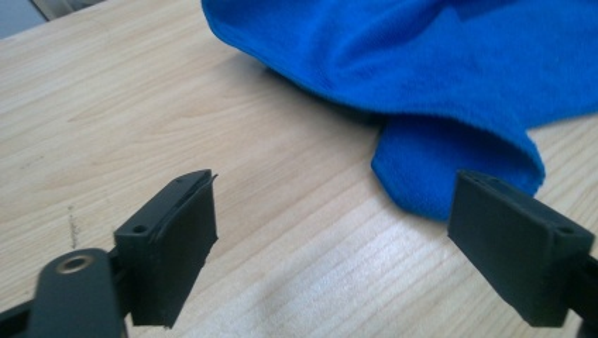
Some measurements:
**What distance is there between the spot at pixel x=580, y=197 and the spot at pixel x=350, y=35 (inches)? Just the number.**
6.8

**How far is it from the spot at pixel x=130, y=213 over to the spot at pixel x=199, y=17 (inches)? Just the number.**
8.1

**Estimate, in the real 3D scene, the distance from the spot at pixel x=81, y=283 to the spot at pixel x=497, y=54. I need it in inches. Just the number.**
9.8

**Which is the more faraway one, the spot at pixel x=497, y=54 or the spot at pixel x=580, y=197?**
spot at pixel x=497, y=54

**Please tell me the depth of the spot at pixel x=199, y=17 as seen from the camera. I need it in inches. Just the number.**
11.3

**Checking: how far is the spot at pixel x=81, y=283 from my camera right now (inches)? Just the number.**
2.2

